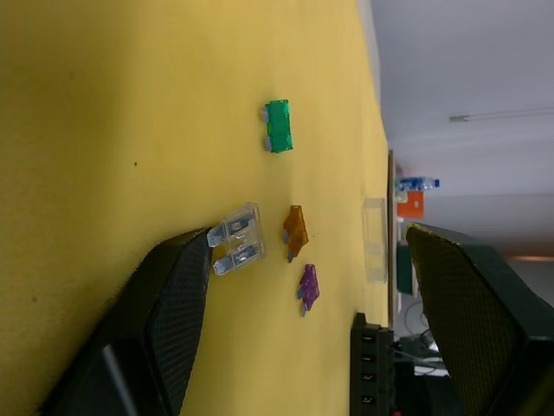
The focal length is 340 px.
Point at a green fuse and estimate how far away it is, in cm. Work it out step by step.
Pixel: (278, 140)
Opposite edges: (273, 100), (278, 153)
Span in pixels = √((278 - 273)² + (153 - 100)²) = 53 px
Actual span ≈ 2.0 cm
Distance from the camera = focal length × actual span / span in pixels = 340 × 2.0 / 53 = 12.8 cm
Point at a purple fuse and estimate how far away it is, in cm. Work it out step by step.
Pixel: (308, 290)
Opposite edges: (308, 264), (308, 310)
Span in pixels = 310 - 264 = 46 px
Actual span ≈ 2.2 cm
Distance from the camera = focal length × actual span / span in pixels = 340 × 2.2 / 46 = 16.3 cm
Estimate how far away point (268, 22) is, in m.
0.130
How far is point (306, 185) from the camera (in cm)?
17.2
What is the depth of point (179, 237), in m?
0.079
